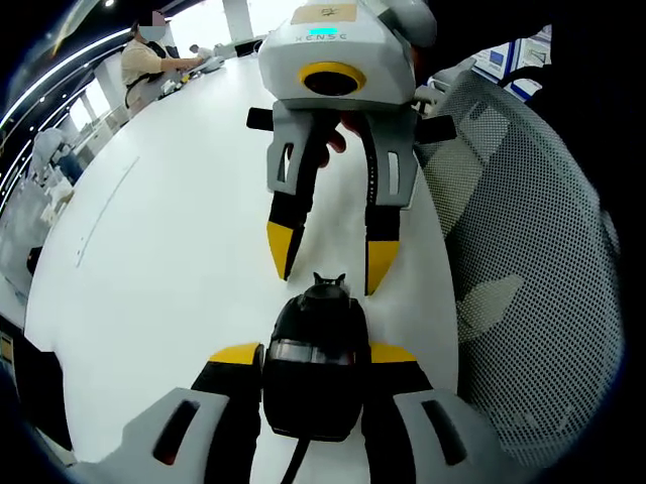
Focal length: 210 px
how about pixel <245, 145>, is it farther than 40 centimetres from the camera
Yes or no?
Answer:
No
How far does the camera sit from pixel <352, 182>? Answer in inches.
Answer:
9 inches
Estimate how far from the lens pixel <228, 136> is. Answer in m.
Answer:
0.32 metres
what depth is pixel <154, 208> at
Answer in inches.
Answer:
10 inches
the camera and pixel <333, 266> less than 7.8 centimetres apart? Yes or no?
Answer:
No
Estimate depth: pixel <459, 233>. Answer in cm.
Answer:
20 centimetres
